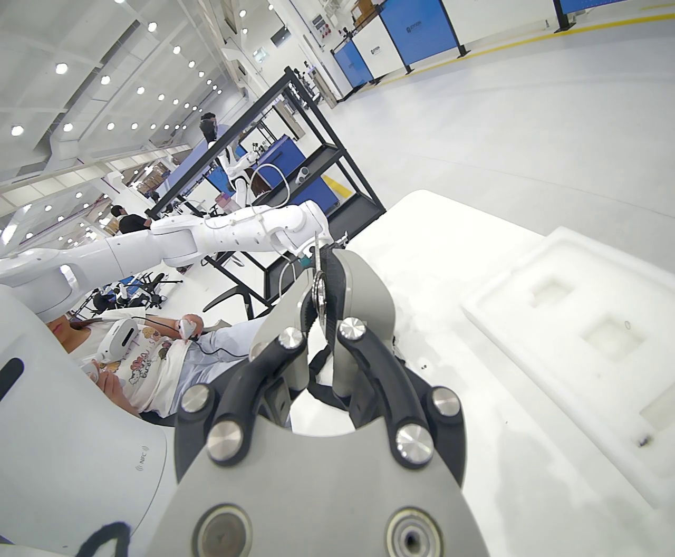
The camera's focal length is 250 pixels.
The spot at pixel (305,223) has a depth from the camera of 0.50 meters.
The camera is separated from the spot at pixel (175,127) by 5.69 meters.
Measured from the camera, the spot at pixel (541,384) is 0.29 meters away.
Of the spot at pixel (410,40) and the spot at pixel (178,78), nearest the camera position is the spot at pixel (410,40).
